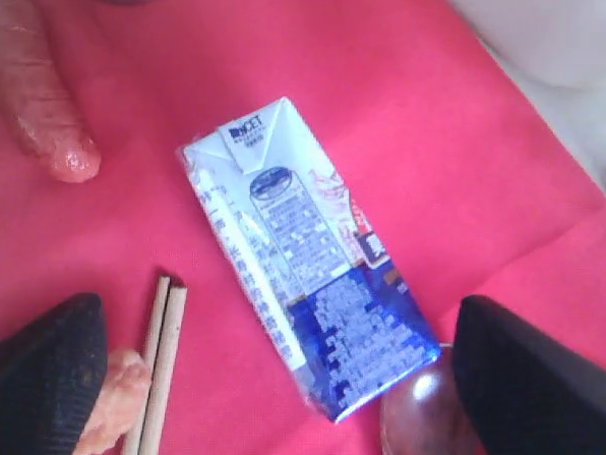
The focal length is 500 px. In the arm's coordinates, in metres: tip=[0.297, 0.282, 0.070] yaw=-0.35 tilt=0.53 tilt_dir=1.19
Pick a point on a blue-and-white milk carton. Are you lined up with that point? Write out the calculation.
Blue-and-white milk carton: pixel (301, 252)
Spot straight below the gripper: (278, 319)
Gap right in the picture ≈ 0.007 m
Gap up in the picture ≈ 0.022 m
Picture right, in the arm's axes = (cos(yaw), sin(yaw)) = (cos(-0.35), sin(-0.35)) = (0.939, -0.343)
Picture up, in the arm's axes = (-sin(yaw), cos(yaw)) = (0.343, 0.939)
Move = gap right × picture right + gap up × picture up = 0.007 × (0.939, -0.343) + 0.022 × (0.343, 0.939) = (0.014, 0.018) m
New position = tip + move = (0.297, 0.282) + (0.014, 0.018) = (0.311, 0.300) m
Distance to move = √(0.014² + 0.018²) = 0.023 m
Lined up (within 0.02 m)? 0.023 ≥ 0.02, so no
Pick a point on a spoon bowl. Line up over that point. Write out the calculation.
Spoon bowl: pixel (428, 418)
Spot straight below the gripper: (278, 319)
Gap right in the picture ≈ 0.059 m
Gap up in the picture ≈ -0.038 m
Picture right, in the arm's axes = (cos(yaw), sin(yaw)) = (cos(-0.35), sin(-0.35)) = (0.939, -0.343)
Picture up, in the arm's axes = (-sin(yaw), cos(yaw)) = (0.343, 0.939)
Move = gap right × picture right + gap up × picture up = 0.059 × (0.939, -0.343) + (-0.038) × (0.343, 0.939) = (0.042, -0.056) m
New position = tip + move = (0.297, 0.282) + (0.042, -0.056) = (0.339, 0.226) m
Distance to move = √(0.042² + (-0.056)²) = 0.070 m
Lined up before moving (within 0.02 m)? 0.070 ≥ 0.02, so no
